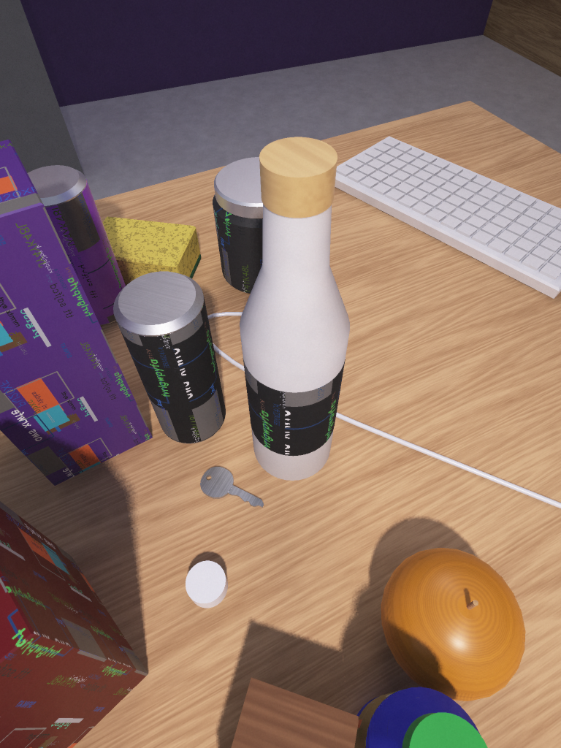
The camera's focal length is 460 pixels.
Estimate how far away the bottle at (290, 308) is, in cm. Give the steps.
Physical size: about 5.1 cm
Edges: (244, 308), (345, 308)
Apparent size = 345 - 244 = 101 px
Depth = focal length * physical size / apparent size = 460 * 5.1 / 101 = 23.2 cm
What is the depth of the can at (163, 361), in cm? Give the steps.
Physical size: about 5.1 cm
Edges: (138, 372), (212, 341)
Apparent size = sqrt((212 - 138)^2 + (372 - 341)^2) = 80 px
Depth = focal length * physical size / apparent size = 460 * 5.1 / 80 = 29.3 cm
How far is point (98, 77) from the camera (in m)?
2.55
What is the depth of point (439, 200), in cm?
53.0
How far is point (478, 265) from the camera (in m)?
0.49
